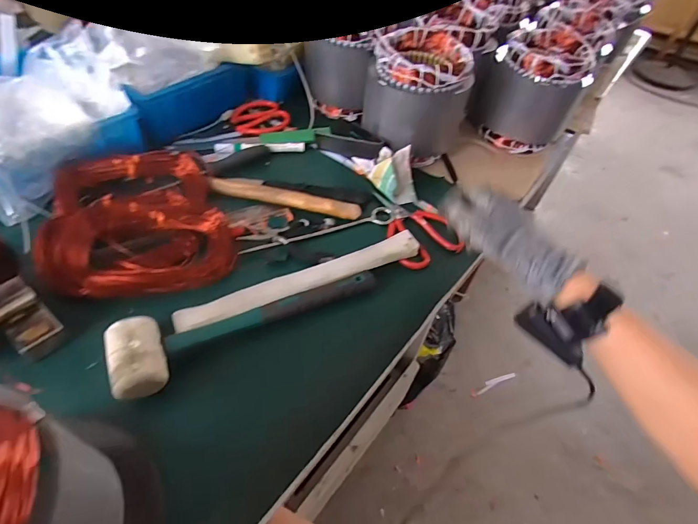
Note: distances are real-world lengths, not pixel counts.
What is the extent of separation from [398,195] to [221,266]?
0.915 feet

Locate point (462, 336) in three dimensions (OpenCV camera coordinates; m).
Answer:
(0.351, 0.231, 1.225)

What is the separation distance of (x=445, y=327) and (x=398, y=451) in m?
0.361

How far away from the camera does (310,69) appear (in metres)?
0.695

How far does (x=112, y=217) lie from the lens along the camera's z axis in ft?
1.540

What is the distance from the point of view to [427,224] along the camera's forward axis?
1.846 feet

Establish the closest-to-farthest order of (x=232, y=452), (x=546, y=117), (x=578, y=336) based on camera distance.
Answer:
1. (x=578, y=336)
2. (x=232, y=452)
3. (x=546, y=117)

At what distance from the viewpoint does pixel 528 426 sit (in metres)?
1.115

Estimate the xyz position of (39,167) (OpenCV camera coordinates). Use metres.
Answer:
(-0.385, -0.118, 0.492)

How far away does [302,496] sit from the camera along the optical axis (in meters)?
0.665

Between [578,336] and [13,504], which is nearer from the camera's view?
[13,504]

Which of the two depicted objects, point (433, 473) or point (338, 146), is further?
point (433, 473)

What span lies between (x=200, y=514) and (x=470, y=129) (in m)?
0.694

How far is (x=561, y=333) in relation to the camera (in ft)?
1.247

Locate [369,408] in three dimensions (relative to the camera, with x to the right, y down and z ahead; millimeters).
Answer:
(40, 288, 779)

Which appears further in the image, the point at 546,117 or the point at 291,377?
the point at 546,117

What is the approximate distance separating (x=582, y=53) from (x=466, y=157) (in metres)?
0.225

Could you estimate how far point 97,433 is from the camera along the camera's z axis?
0.350 m

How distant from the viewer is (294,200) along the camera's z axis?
1.835ft

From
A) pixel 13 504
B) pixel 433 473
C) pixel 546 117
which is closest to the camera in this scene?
pixel 13 504

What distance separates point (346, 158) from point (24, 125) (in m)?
0.456

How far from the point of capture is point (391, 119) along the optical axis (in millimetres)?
599

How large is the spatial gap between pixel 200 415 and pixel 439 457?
0.809 metres
